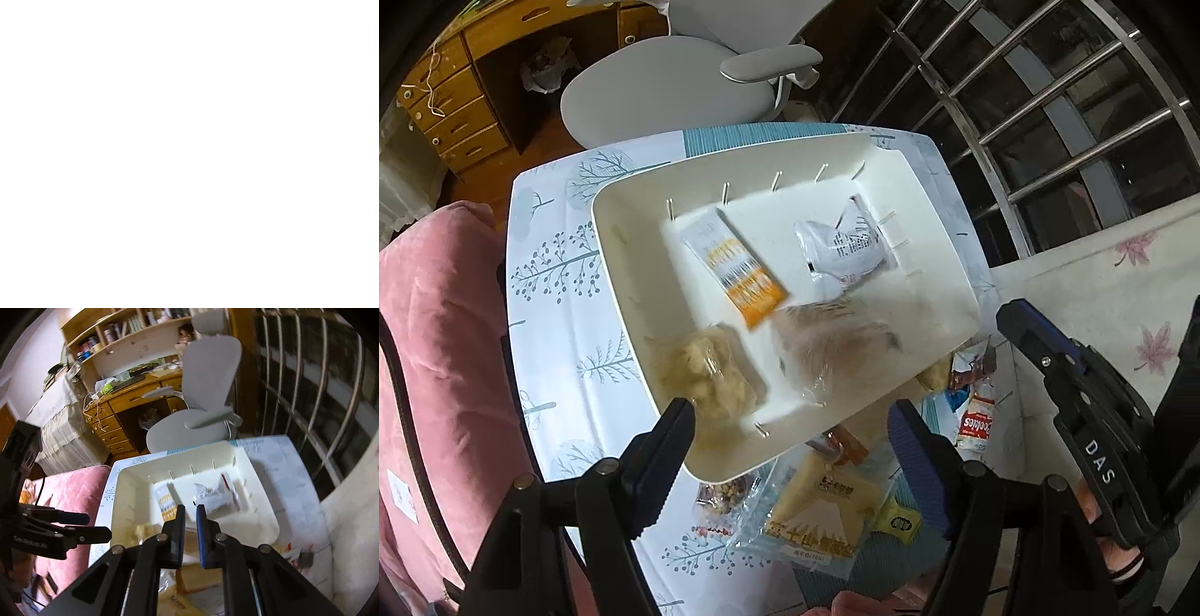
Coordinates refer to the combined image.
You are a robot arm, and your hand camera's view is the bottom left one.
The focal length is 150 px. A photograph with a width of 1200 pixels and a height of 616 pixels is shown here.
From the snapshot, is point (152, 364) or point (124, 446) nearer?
point (152, 364)

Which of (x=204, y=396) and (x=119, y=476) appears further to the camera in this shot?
(x=204, y=396)

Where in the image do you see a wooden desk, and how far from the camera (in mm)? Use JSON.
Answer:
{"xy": [133, 402], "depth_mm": 1036}

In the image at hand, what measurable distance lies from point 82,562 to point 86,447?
47.53 inches

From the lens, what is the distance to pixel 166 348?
3.460 feet

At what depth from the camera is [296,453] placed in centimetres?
36.8

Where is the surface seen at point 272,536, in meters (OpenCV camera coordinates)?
(0.140, 0.110, 0.200)

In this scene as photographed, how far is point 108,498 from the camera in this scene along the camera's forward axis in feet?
1.381

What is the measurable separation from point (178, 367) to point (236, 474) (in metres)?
1.054

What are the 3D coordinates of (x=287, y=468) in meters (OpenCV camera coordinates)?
(0.276, -0.009, 0.348)

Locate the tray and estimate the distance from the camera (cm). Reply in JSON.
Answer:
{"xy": [133, 497], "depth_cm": 37.7}

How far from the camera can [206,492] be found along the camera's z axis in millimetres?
307

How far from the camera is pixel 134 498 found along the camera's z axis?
1.258ft

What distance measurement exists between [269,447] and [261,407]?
44.9 centimetres

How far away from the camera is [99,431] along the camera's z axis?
4.000ft

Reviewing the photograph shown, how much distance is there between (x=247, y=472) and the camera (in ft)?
1.012

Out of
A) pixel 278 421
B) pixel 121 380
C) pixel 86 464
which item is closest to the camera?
pixel 278 421

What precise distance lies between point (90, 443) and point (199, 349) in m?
1.362

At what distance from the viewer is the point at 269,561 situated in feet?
0.185
